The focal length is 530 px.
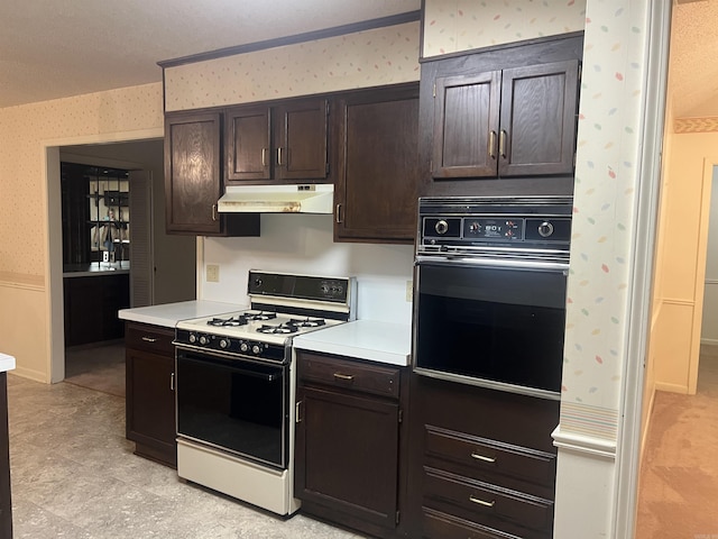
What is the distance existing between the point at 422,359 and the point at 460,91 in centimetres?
114

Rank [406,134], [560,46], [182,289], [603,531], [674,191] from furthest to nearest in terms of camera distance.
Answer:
[182,289] → [674,191] → [406,134] → [560,46] → [603,531]

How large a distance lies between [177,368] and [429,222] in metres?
1.70

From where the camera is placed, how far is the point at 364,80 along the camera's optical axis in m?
2.72

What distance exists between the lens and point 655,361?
189 inches

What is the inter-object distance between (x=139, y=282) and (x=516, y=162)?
218 inches

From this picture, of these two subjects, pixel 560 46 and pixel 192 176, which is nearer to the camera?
pixel 560 46

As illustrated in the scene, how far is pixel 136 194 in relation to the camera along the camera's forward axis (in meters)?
6.53

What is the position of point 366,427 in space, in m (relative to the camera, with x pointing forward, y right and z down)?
(2.46, 0.03, 0.73)

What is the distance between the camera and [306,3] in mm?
2496

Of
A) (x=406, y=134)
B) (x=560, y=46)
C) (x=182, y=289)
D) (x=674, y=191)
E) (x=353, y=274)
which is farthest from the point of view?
(x=182, y=289)

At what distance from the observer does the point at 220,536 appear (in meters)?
2.54

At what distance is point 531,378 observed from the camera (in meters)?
2.03

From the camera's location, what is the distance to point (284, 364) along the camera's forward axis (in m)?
2.60

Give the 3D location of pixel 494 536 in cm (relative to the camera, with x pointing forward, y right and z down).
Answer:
(219, 56, 110)

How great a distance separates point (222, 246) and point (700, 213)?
412 cm

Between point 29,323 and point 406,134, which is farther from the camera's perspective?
point 29,323

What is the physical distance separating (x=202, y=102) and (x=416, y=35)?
1.47 meters

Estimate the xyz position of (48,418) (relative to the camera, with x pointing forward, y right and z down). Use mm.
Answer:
(4031, -2357, 1129)

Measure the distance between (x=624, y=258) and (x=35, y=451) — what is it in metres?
3.66

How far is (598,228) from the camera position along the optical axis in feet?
5.16

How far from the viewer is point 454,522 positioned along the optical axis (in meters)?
2.28
